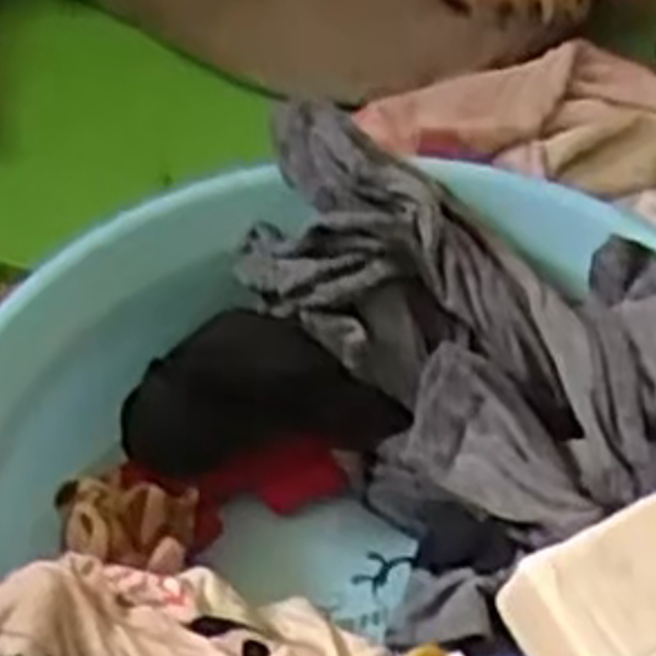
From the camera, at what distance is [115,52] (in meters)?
0.917

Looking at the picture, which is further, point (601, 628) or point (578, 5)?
point (578, 5)

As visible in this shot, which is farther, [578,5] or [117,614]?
[578,5]

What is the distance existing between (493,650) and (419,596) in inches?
1.50

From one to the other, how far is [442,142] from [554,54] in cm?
15.4

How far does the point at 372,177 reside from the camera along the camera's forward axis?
62.8 centimetres

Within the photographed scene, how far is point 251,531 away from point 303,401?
7.3cm

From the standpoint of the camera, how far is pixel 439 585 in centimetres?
63.3

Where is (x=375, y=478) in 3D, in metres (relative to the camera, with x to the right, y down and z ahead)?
(0.020, 0.066, 0.674)

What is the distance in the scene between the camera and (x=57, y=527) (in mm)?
665

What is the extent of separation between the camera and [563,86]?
0.852 metres

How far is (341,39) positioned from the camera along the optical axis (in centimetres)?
93.4

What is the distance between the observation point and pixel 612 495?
2.030 ft

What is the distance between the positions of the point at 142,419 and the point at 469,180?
0.174 m

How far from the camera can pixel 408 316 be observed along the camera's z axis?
2.128 ft

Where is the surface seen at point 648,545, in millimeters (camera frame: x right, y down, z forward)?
(119, 81, 580)

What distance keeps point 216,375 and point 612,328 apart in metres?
0.165

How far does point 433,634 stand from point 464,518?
0.053 m

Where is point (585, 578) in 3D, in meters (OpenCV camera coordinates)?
(0.095, 0.093, 0.570)

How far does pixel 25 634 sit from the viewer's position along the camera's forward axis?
0.525 m
